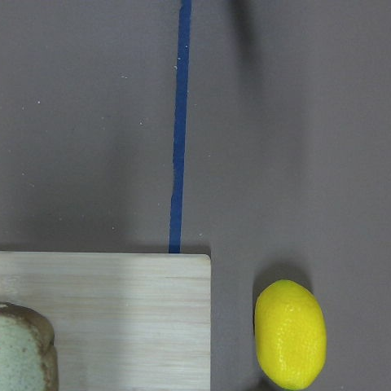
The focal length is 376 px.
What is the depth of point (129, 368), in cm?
32.2
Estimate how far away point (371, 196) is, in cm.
31.9
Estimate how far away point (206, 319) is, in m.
0.32
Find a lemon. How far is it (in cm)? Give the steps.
Pixel: (289, 334)
Edges: (255, 335), (326, 335)
Apparent size = 326 - 255 = 71 px
Real size ≈ 5.3 cm
Distance from the camera = focal length * real size / apparent size = 376 * 5.3 / 71 = 28.1 cm
